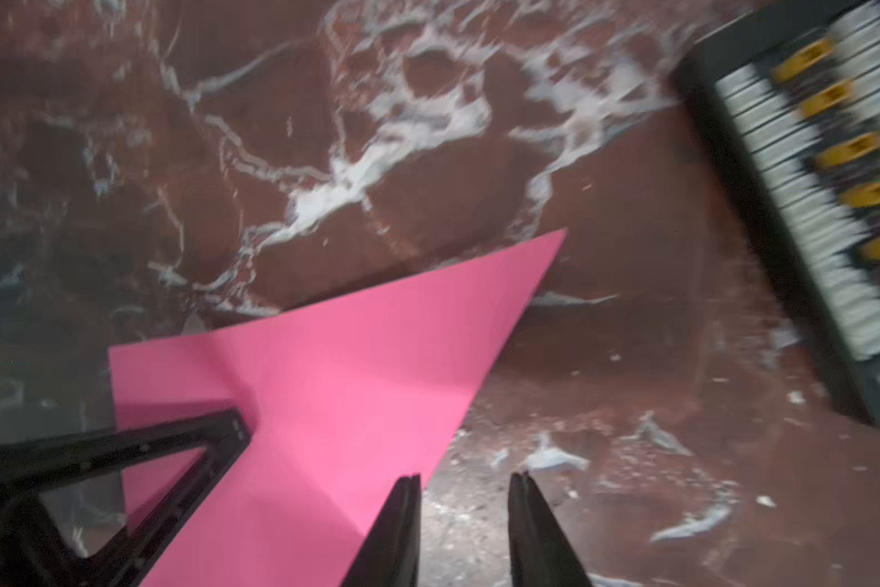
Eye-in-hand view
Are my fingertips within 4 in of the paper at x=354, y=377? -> yes
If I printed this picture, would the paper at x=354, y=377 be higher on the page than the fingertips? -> yes
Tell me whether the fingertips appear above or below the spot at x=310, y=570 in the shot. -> above
